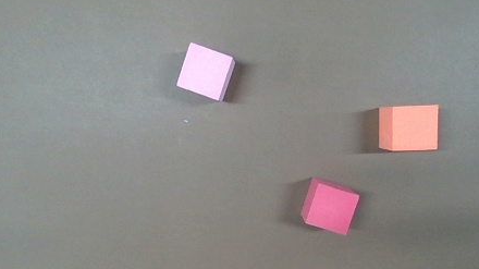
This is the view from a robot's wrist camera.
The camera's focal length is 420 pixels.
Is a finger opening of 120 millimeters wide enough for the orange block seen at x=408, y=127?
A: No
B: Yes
B
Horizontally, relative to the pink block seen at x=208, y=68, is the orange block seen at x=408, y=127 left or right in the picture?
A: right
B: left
A
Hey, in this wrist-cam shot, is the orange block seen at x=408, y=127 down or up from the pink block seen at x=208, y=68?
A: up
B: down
B
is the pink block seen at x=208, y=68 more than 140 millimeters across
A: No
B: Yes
A
